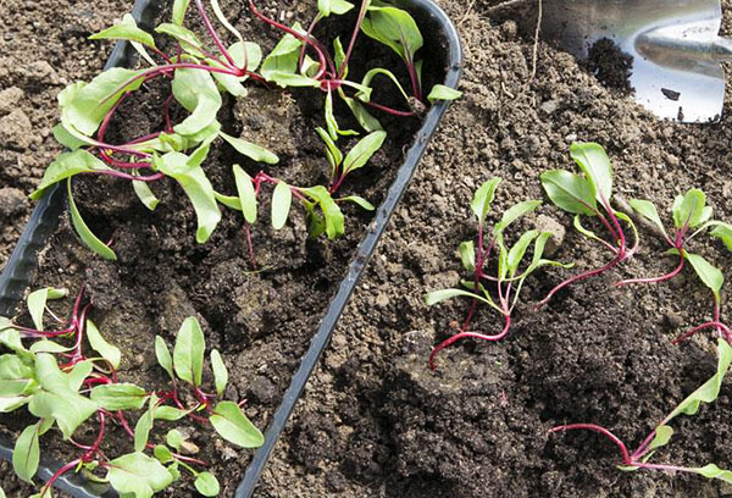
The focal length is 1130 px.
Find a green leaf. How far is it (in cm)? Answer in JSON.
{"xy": [194, 189], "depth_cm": 51.4}
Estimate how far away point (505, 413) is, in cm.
59.3
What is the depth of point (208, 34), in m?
0.575
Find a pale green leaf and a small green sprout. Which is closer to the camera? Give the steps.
Pale green leaf: pixel (86, 230), depth: about 53.4 cm
Small green sprout: pixel (505, 261), depth: about 60.0 cm
Depths: 53.4 < 60.0
Closer: pale green leaf
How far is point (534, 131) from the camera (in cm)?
64.6
